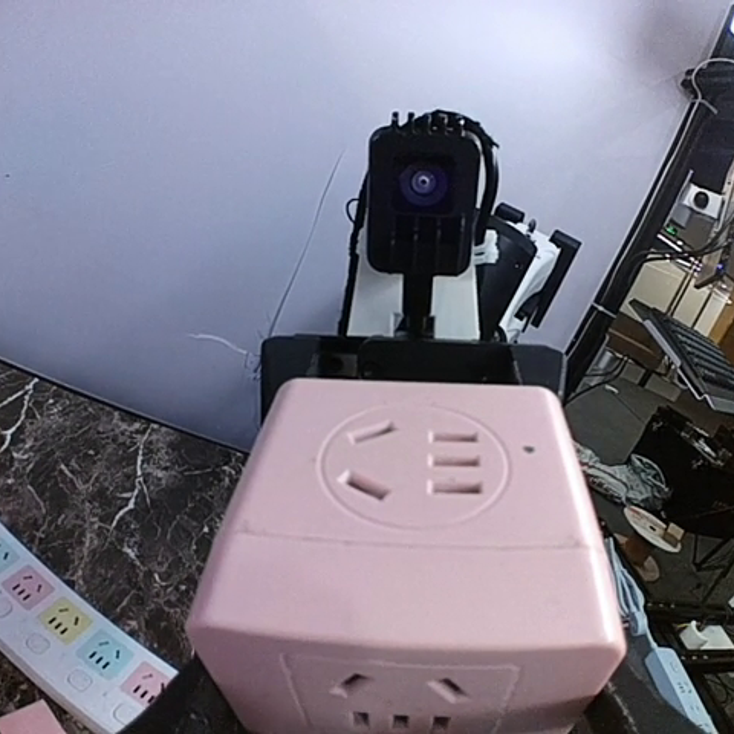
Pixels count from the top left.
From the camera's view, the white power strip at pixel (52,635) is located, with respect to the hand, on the left.
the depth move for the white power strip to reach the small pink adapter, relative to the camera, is closer
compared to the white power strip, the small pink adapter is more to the right in this shot.
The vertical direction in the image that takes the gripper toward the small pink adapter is up.
